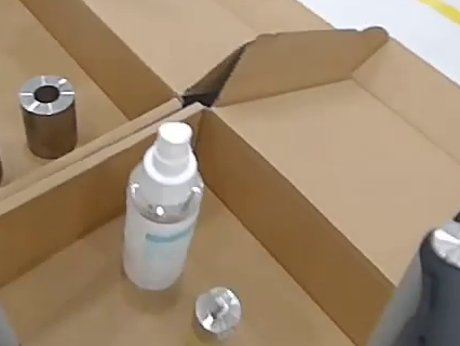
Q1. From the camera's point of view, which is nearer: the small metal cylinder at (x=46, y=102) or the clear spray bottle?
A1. The clear spray bottle

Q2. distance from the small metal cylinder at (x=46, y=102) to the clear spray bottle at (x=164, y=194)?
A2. 6.4 in

